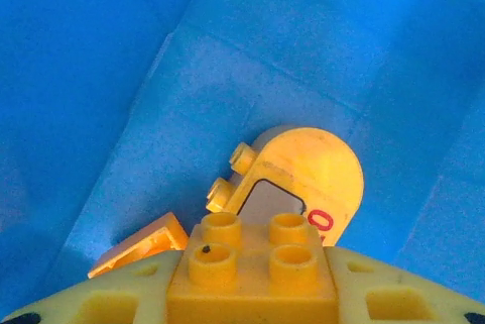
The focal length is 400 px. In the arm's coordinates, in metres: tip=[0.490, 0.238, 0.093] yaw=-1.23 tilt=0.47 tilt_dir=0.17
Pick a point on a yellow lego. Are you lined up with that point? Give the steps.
Yellow lego: pixel (251, 293)
Where the gripper would land: (251, 270)
Error right in the picture ≈ -0.001 m
Error up in the picture ≈ 0.005 m, after correcting for the viewing angle (in raw pixels, the point is below the landing spot)
Picture right, in the arm's axes = (cos(yaw), sin(yaw)) = (cos(-1.23), sin(-1.23)) = (0.334, -0.942)
Picture up, in the arm's axes = (-sin(yaw), cos(yaw)) = (0.942, 0.334)
Move = error right × picture right + error up × picture up = -0.001 × (0.334, -0.942) + 0.005 × (0.942, 0.334) = (0.004, 0.003) m
New position = tip + move = (0.490, 0.238) + (0.004, 0.003) = (0.494, 0.241) m
Length of the move = √(0.004² + 0.003²) = 0.005 m
Lined up (within 0.02 m)? 0.005 < 0.02, so yes
